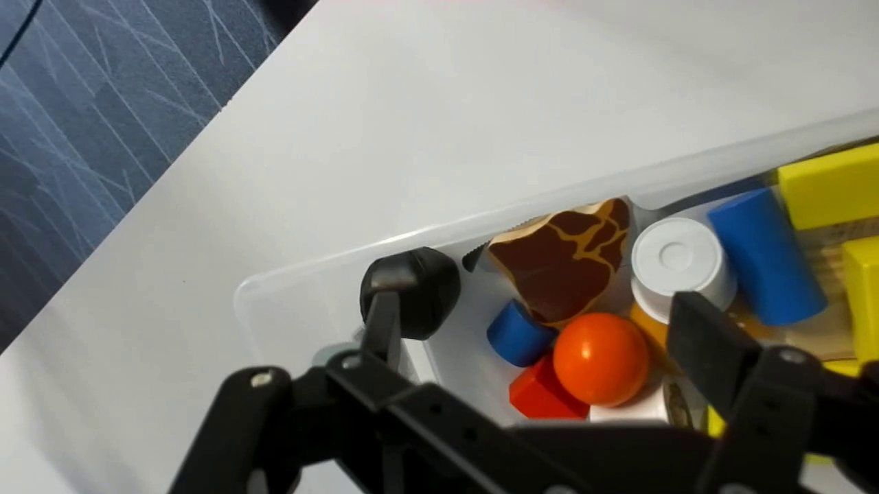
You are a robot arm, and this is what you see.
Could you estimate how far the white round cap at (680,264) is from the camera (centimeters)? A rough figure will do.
22 centimeters
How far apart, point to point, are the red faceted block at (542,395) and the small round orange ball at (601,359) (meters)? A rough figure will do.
0.05 meters
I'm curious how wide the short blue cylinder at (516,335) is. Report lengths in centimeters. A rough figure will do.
4 centimeters
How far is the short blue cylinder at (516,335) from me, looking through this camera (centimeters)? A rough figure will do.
30 centimeters
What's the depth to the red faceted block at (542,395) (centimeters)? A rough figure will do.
29 centimeters
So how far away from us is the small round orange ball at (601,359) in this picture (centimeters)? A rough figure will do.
26 centimeters
